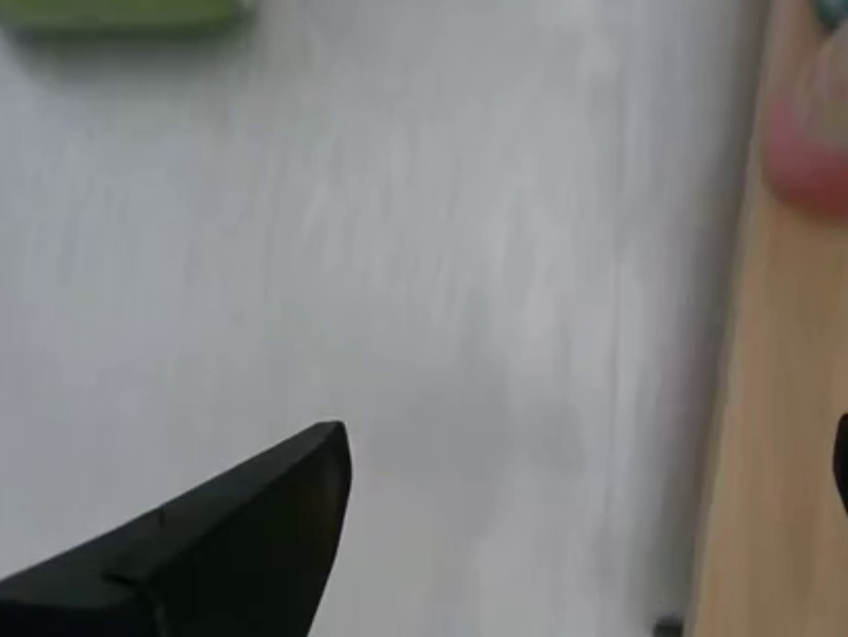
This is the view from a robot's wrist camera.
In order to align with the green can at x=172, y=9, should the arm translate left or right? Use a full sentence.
To line up with the green can at x=172, y=9, the gripper must shift left.
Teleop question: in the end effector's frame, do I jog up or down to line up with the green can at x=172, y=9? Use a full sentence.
In the tool frame, the vertical direction toward the green can at x=172, y=9 is up.
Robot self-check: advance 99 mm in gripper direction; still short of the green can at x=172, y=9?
Yes.
